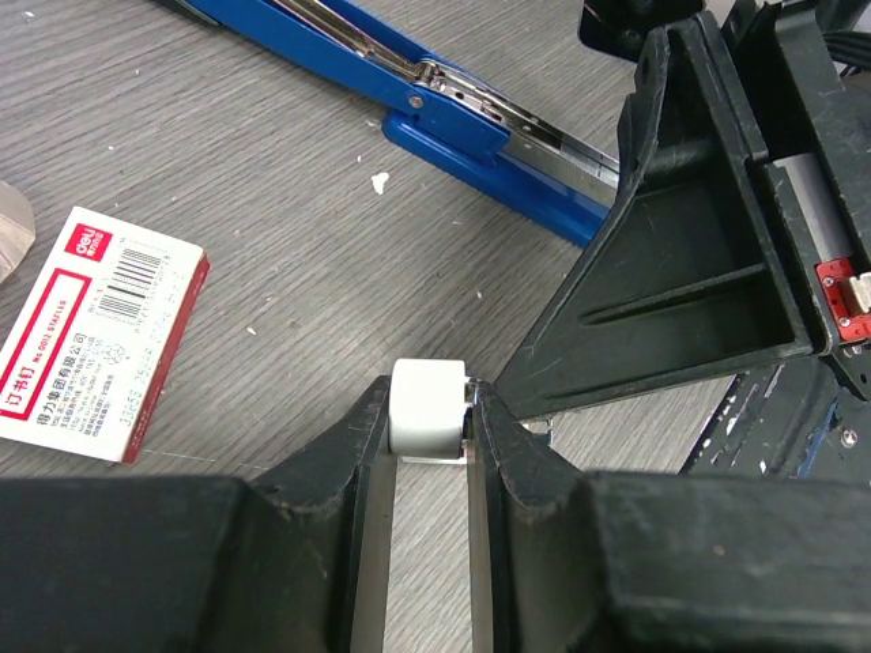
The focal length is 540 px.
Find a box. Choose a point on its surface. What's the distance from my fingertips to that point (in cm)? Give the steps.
Where the fingertips would meet: pixel (428, 389), depth ~ 14.9 cm
Box: pixel (102, 333), depth ~ 15.1 cm
Ahead = object depth - fingertip depth = 15.1 - 14.9 = 0.2 cm
Right of the fingertips ~ -9.3 cm
Down from the fingertips ~ -1.5 cm
Straight-line distance = sqrt(ahead**2 + right**2 + down**2) = sqrt(0.2**2 + (-9.3)**2 + (-1.5)**2) = 9.4 cm
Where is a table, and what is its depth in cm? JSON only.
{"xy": [274, 219], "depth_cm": 19.9}
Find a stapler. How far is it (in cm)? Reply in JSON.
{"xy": [449, 102], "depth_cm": 21.2}
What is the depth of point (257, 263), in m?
0.192
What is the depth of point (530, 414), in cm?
14.9
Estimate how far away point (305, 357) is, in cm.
19.1
